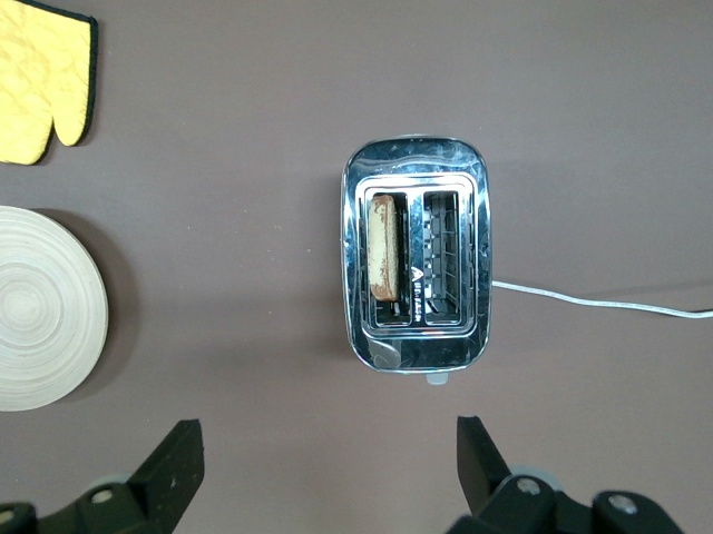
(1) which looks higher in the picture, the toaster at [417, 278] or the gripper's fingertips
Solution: The toaster at [417, 278].
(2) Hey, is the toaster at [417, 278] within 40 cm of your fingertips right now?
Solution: Yes.
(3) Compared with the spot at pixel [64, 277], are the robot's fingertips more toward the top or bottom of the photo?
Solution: Bottom.
